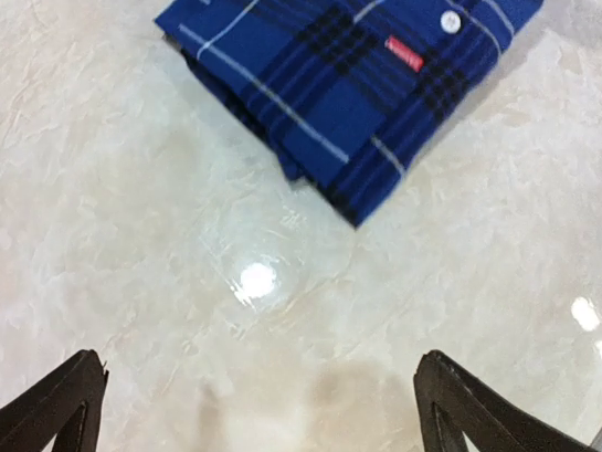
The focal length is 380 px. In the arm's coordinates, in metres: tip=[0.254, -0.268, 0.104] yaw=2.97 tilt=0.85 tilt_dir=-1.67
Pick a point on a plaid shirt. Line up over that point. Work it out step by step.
Plaid shirt: at (340, 38)
Spot straight below the gripper: (274, 360)
Error right in the picture ≈ 0.045 m
Error up in the picture ≈ 0.178 m
Picture right, in the arm's axes = (cos(yaw), sin(yaw)) = (cos(2.97), sin(2.97)) = (-0.985, 0.171)
Picture up, in the arm's axes = (-sin(yaw), cos(yaw)) = (-0.171, -0.985)
Move = error right × picture right + error up × picture up = 0.045 × (-0.985, 0.171) + 0.178 × (-0.171, -0.985) = (-0.075, -0.168) m
Goal = tip + move = (0.254, -0.268) + (-0.075, -0.168) = (0.179, -0.436) m
Distance to move = √((-0.075)² + (-0.168)²) = 0.184 m
Lined up before moving (within 0.02 m)? 0.184 ≥ 0.02, so no
